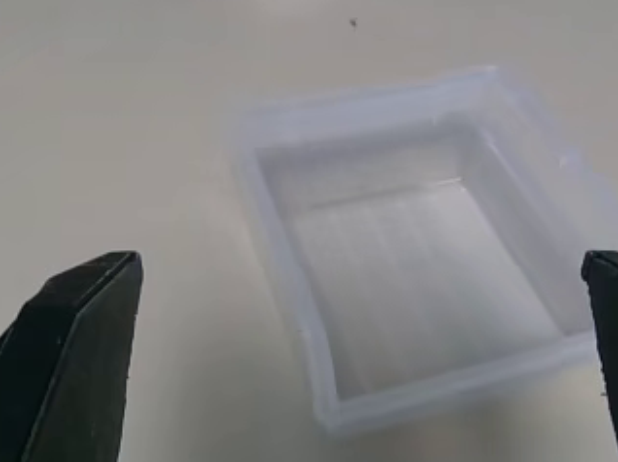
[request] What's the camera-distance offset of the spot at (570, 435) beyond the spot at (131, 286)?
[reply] About 9.8 cm.
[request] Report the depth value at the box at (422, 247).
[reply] About 26.3 cm.
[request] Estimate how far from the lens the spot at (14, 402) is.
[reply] About 8.4 cm.
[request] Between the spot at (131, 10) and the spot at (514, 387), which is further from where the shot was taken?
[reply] The spot at (131, 10).
